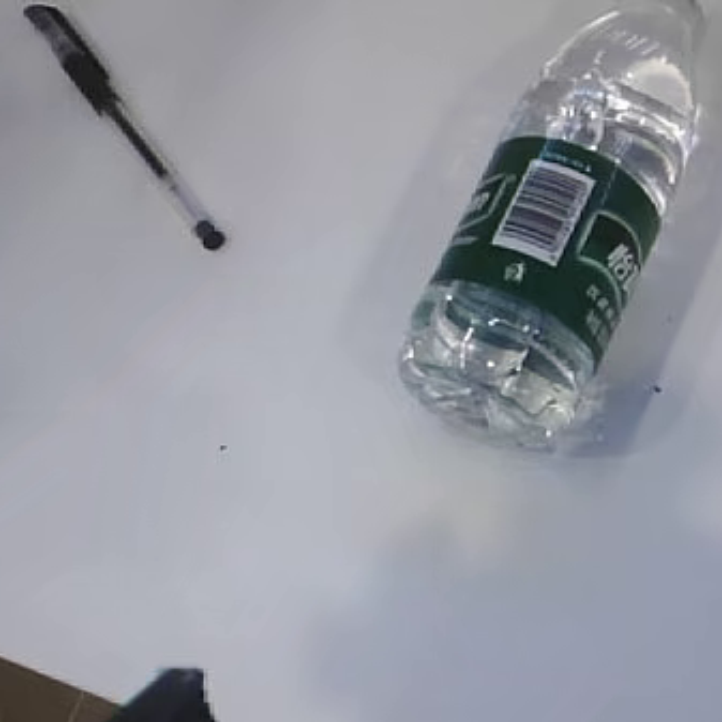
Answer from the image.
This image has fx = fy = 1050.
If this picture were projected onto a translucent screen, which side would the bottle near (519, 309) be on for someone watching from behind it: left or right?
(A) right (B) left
(B)
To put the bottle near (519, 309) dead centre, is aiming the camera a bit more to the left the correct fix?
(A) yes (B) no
(B)
